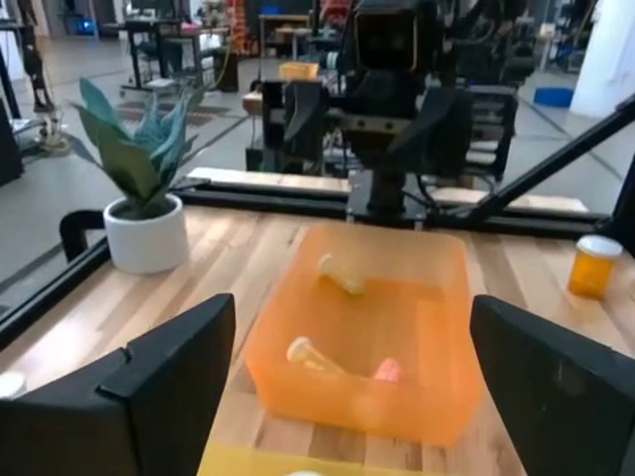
**In this picture, how far from the camera is the point at (x=117, y=224)? Reply in plain English.**
Its depth is about 54.3 cm.

**Depth of the point at (x=438, y=368) from the viewer? Reply in plain English.**
The depth is 42.9 cm.

**Identify the one closer to the camera: the point at (x=610, y=74) or the point at (x=187, y=70). Reply in plain English.**
The point at (x=610, y=74) is closer to the camera.

**Would you say the point at (x=298, y=91) sits under 70 cm away from the camera? Write 1 for yes and 0 for no.**
1

**Tell me how far into the scene the point at (x=57, y=386) sits, measured from the camera. Reply in plain English.**
Maybe 6.1 cm.

**please estimate depth for the point at (x=384, y=32)
Reply in plain English.**
Depth: 30.9 cm.

